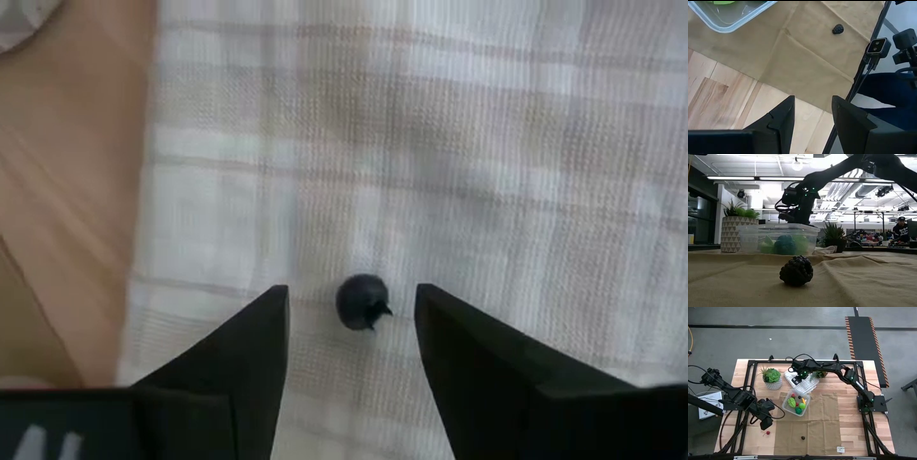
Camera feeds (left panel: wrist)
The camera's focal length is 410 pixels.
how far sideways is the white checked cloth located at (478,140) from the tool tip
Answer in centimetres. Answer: 3.3 cm right
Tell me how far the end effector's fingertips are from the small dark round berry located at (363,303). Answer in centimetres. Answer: 0.5 cm
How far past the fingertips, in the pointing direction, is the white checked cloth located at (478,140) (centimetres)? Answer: 1.9 cm
